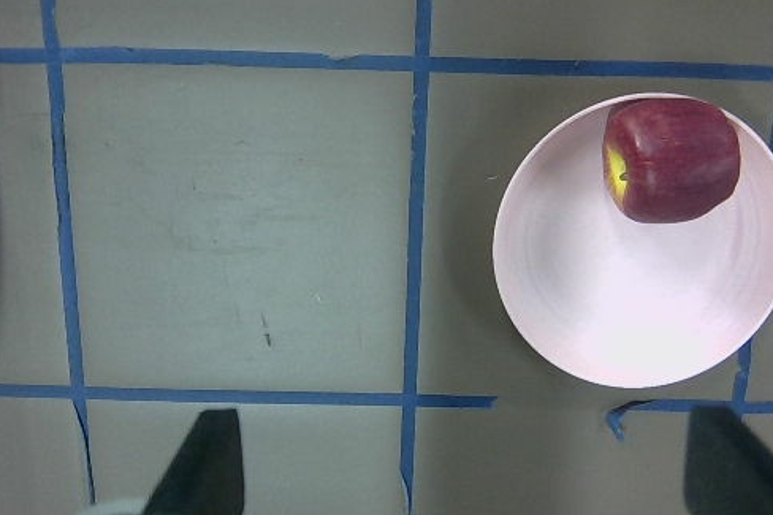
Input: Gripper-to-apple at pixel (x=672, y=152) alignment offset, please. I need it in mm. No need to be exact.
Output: 130 mm to the right and 37 mm up
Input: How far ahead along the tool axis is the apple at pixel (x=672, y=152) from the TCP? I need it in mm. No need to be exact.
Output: About 273 mm
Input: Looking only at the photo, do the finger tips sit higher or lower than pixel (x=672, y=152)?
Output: Lower
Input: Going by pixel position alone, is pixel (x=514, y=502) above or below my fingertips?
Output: Below
